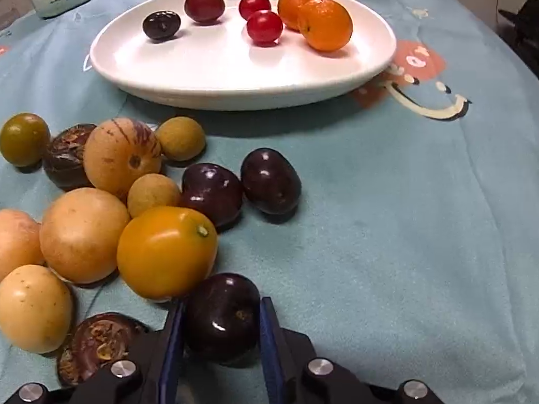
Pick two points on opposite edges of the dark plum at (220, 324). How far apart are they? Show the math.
Actual span ~ 3.4 cm
Opposite edges: (220, 364), (222, 273)
Span in pixels = sqrt((222 - 220)**2 + (364 - 273)**2) = 91 px
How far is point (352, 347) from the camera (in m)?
0.113
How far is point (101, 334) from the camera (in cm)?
10.8
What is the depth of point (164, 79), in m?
0.223
